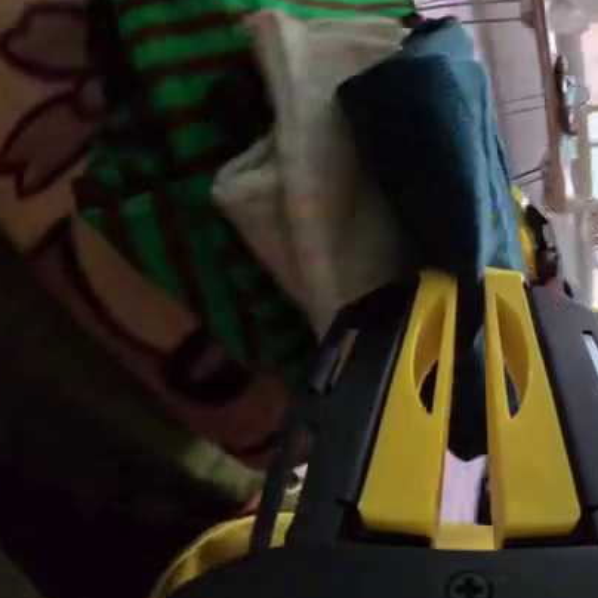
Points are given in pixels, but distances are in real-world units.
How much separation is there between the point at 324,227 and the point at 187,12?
113 millimetres

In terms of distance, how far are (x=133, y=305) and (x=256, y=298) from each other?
0.102 metres

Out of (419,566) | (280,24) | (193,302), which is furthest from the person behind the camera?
(193,302)

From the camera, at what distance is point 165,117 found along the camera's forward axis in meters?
0.163

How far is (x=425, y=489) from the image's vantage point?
0.066 metres

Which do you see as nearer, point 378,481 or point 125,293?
point 378,481

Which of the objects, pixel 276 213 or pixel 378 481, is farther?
pixel 276 213

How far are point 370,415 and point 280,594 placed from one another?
0.038 meters

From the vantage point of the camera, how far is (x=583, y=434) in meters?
0.062

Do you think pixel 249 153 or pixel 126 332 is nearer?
pixel 249 153

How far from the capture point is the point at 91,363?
278 mm

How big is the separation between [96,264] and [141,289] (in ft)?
0.099

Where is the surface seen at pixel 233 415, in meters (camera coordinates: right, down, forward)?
(-0.052, 0.084, 0.311)

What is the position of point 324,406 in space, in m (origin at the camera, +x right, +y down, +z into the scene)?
(0.005, 0.022, 0.085)

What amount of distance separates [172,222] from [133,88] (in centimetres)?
6.0

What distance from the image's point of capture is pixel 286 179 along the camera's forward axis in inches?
6.03

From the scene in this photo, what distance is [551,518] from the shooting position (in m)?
0.054

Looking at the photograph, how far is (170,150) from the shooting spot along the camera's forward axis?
16.8cm

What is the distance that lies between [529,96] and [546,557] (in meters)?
2.490

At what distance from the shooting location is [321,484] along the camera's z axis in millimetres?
71

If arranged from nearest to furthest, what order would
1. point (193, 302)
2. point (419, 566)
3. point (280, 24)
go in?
point (419, 566) < point (280, 24) < point (193, 302)

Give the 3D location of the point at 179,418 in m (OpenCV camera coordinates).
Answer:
(-0.099, 0.093, 0.334)

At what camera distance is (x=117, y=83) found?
6.82 inches
